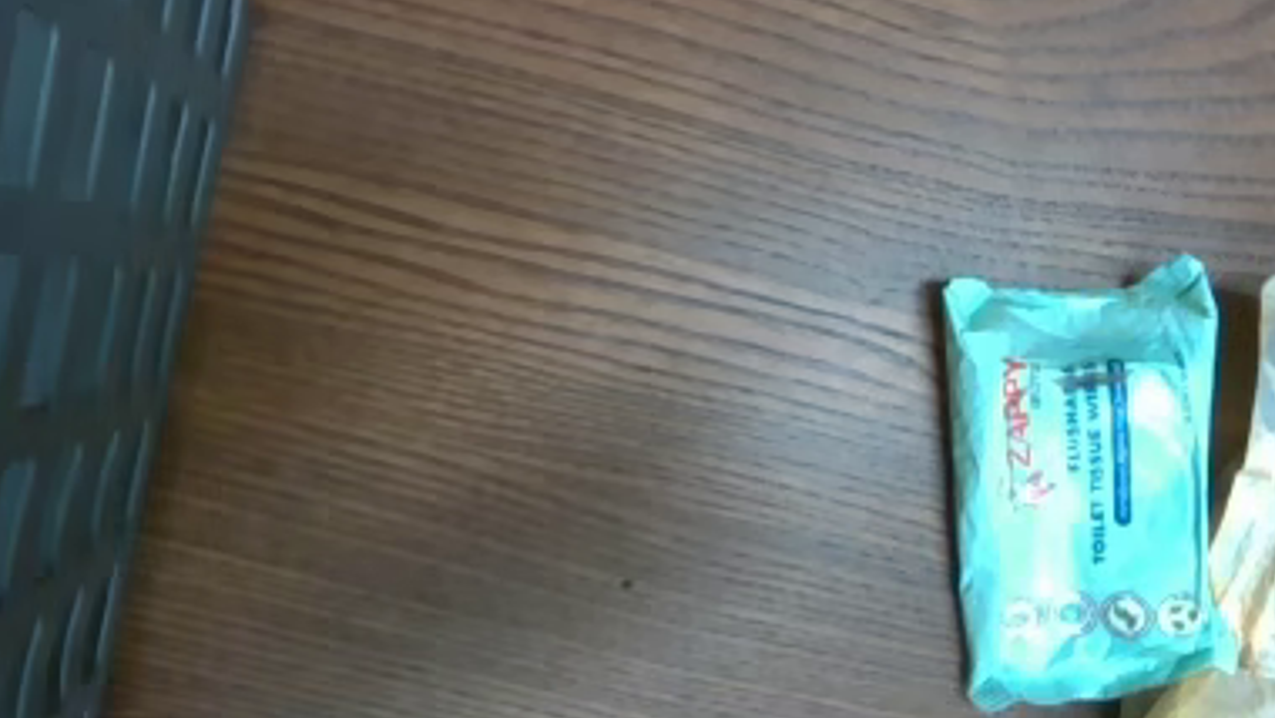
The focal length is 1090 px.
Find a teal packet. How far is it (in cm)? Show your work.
Pixel: (1082, 364)
Edge pixels: (1079, 293), (1103, 694)
Span in pixels = √((1103 - 1079)² + (694 - 293)²) = 402 px
Physical span ≈ 11.8 cm
Distance from the camera = focal length × physical span / span in pixels = 1090 × 11.8 / 402 = 32.0 cm
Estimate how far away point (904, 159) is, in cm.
32.1
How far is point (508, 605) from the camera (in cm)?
32.0
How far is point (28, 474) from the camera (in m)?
0.213
